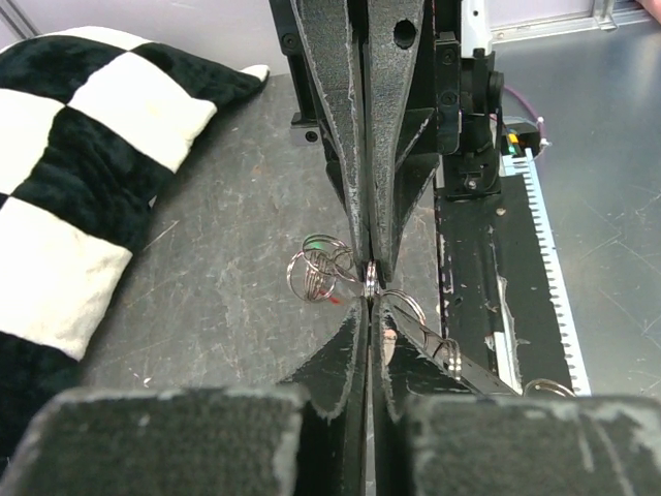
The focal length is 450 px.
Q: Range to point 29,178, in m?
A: Roughly 0.545 metres.
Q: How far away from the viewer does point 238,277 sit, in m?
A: It's 0.575 metres away.
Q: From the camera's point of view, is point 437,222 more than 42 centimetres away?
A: yes
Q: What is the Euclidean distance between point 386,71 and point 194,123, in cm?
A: Around 60.2 centimetres.
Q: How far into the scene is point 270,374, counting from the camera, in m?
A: Approximately 0.482 metres.
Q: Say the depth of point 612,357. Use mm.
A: Roughly 393 millimetres from the viewpoint.
